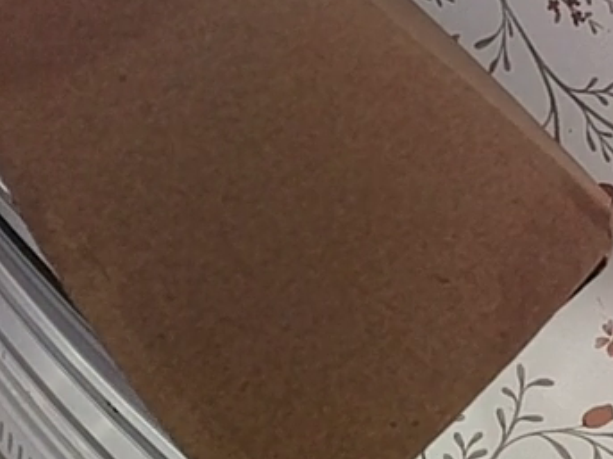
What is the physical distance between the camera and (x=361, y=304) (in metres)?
0.074

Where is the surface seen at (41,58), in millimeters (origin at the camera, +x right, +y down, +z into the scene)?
(-40, -24, 83)

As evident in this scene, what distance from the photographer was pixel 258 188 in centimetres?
7.9

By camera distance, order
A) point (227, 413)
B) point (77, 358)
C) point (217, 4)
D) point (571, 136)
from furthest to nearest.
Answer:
point (77, 358) → point (571, 136) → point (217, 4) → point (227, 413)

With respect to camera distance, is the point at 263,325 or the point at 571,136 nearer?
the point at 263,325

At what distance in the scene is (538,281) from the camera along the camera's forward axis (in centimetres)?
7.7

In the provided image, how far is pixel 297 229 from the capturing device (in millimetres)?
77

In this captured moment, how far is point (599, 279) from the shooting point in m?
0.167

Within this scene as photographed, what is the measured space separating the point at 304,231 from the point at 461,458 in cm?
15.2

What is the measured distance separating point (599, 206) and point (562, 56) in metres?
0.103

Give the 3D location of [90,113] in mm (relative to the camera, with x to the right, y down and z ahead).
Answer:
(-30, -15, 80)

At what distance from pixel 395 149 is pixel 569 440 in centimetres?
14.2

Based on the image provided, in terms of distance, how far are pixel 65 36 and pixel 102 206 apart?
1.16 inches

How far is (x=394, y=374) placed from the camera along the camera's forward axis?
7.2 cm

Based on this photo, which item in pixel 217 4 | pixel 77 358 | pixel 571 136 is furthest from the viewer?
pixel 77 358

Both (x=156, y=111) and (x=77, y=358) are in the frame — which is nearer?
(x=156, y=111)

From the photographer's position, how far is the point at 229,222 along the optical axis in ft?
0.251

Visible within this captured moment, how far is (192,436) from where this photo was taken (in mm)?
68

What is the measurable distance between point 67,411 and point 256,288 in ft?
0.925

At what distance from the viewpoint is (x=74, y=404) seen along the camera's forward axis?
0.305 m

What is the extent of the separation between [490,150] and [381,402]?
0.039 metres

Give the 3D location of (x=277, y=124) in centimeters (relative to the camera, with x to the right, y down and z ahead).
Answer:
(-0.4, -1.4, 8.3)
